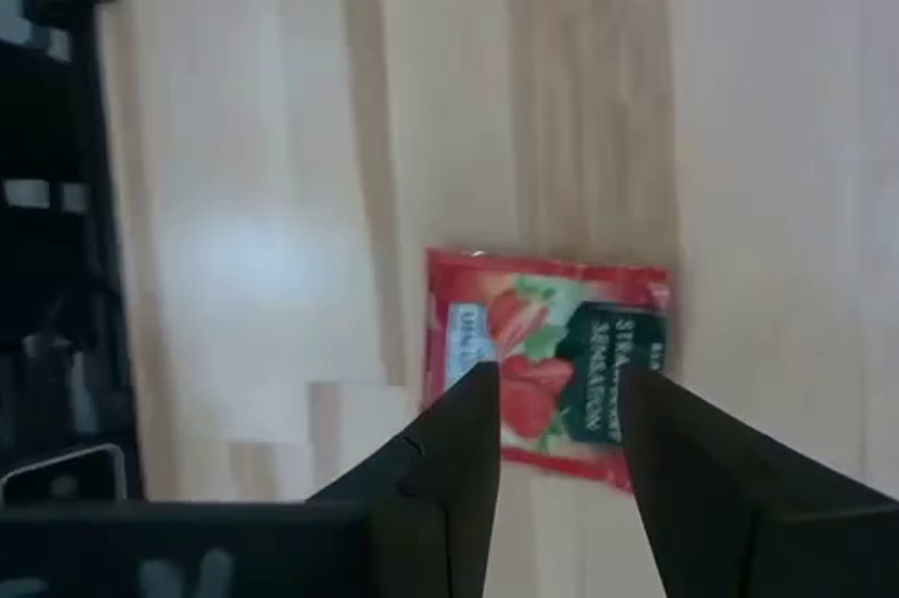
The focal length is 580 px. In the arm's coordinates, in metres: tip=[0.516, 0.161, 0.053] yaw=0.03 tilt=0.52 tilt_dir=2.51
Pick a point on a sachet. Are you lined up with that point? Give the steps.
Sachet: at (545, 360)
Going straight down, the gripper lands at: (619, 342)
Offset right in the picture ≈ -0.021 m
Offset up in the picture ≈ -0.006 m
Picture right, in the arm's axes = (cos(yaw), sin(yaw)) = (cos(0.03), sin(0.03)) = (1.000, 0.030)
Picture up, in the arm's axes = (-sin(yaw), cos(yaw)) = (-0.030, 1.000)
Move = offset right × picture right + offset up × picture up = -0.021 × (1.000, 0.030) + (-0.006) × (-0.030, 1.000) = (-0.021, -0.007) m
Target = tip + move = (0.516, 0.161) + (-0.021, -0.007) = (0.495, 0.154) m
Distance to move = √((-0.021)² + (-0.007)²) = 0.022 m
Lined up (within 0.02 m)? 0.022 ≥ 0.02, so no
